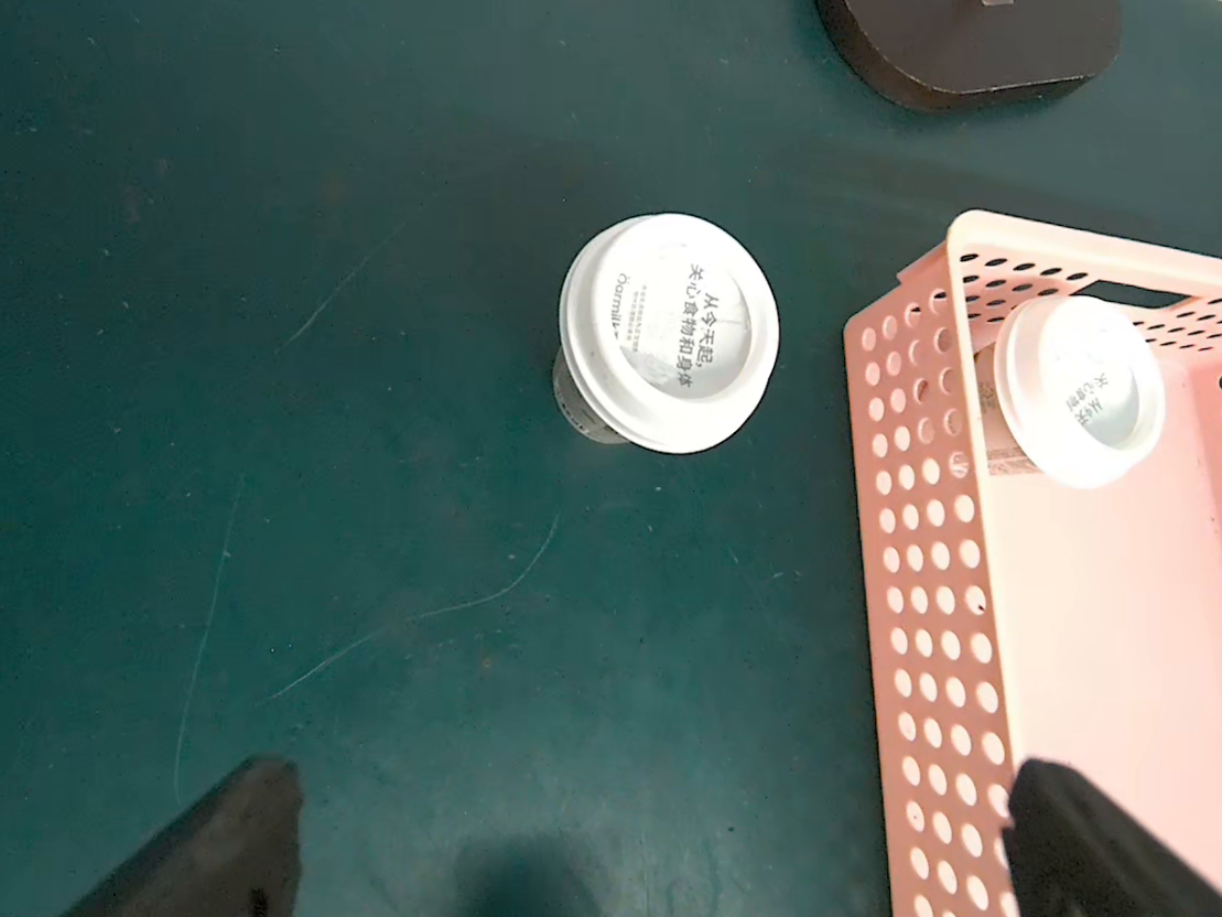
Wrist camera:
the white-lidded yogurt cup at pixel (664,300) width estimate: 6.9cm
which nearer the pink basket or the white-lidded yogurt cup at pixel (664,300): the white-lidded yogurt cup
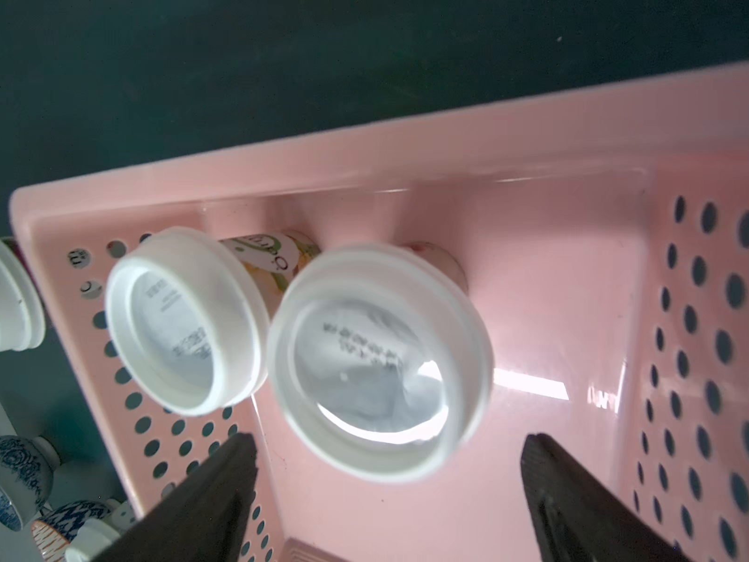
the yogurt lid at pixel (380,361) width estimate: 6.3cm
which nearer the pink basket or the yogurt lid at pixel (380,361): the yogurt lid
